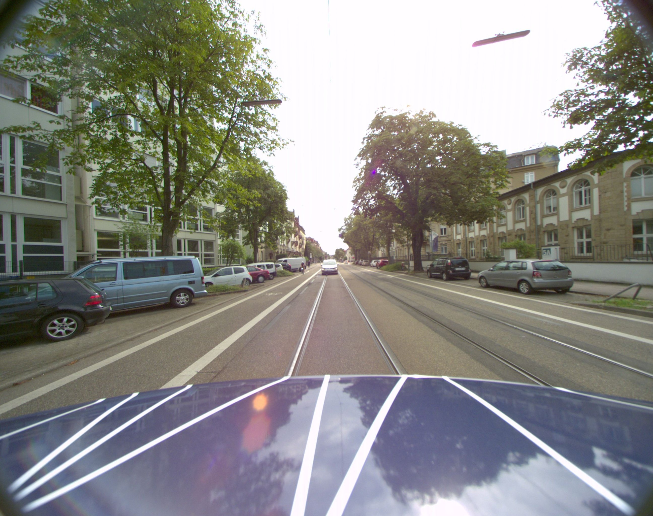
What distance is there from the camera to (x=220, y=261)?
31.2 m

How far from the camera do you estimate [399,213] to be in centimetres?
2484

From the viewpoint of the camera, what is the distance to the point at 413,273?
74.0 feet

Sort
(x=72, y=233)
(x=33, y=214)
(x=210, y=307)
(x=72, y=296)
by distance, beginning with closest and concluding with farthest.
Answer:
(x=72, y=296) → (x=210, y=307) → (x=33, y=214) → (x=72, y=233)

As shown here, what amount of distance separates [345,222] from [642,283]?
62.5 meters

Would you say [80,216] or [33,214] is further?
[80,216]

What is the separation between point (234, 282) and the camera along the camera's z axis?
48.2 ft

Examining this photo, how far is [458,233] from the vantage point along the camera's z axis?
34.2 meters

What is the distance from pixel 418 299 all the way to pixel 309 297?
4735 millimetres

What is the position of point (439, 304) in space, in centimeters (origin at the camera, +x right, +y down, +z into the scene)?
(396, 156, 810)

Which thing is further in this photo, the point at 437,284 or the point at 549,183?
the point at 549,183

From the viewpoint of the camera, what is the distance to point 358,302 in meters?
8.81

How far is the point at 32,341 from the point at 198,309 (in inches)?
166

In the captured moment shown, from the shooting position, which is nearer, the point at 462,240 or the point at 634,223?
the point at 634,223

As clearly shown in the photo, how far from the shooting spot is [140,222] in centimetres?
1867

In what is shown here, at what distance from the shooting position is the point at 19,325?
474 centimetres

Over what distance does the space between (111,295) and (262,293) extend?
6.50 metres

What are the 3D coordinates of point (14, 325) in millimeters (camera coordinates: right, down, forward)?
(-6375, 1318, 4671)

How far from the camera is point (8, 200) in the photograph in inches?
417

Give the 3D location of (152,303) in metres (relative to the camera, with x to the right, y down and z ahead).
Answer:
(-6.09, 1.51, 7.98)

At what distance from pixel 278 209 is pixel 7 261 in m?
16.6

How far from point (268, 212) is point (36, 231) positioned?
591 inches

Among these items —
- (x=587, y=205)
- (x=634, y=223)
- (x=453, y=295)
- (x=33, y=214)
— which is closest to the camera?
(x=453, y=295)
